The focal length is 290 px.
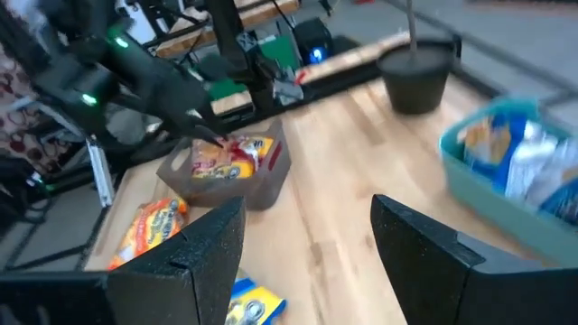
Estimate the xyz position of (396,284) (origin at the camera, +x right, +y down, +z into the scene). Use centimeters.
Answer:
(3.3, 3.7, 8.9)

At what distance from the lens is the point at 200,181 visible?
1.469 feet

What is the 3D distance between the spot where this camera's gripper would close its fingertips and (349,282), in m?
0.25

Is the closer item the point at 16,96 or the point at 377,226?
the point at 377,226

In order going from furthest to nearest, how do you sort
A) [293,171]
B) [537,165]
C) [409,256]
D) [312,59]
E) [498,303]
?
[312,59]
[293,171]
[537,165]
[409,256]
[498,303]

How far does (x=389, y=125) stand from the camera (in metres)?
0.50

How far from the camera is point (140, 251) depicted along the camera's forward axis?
0.42 metres

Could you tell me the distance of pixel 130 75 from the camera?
35.6cm

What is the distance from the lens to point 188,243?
70 mm

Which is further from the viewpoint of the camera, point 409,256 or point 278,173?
point 278,173

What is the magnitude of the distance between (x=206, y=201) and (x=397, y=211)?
41.4cm

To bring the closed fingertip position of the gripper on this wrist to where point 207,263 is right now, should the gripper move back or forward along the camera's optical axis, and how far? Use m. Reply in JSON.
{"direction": "back", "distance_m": 0.041}

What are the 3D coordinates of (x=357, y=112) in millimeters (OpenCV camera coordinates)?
(129, -92, 553)

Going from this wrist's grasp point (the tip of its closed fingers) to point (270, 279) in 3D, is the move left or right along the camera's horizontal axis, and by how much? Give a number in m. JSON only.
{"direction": "left", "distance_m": 0.032}

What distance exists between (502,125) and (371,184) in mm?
168

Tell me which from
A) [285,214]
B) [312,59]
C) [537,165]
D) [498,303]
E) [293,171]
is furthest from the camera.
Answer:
[312,59]

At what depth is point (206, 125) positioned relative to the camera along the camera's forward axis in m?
0.44

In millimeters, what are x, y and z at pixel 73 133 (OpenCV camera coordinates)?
(-1496, -199, 2058)

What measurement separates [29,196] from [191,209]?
18.26 inches

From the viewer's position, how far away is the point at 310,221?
1.326 ft

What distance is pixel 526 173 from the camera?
0.862ft

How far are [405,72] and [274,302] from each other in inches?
14.25

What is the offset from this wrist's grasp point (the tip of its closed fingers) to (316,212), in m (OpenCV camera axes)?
(0.029, 0.052, 0.303)

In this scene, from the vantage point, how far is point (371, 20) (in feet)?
9.70

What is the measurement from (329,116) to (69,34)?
408mm

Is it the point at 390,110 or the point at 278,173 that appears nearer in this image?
the point at 278,173

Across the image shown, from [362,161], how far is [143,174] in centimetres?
45.5
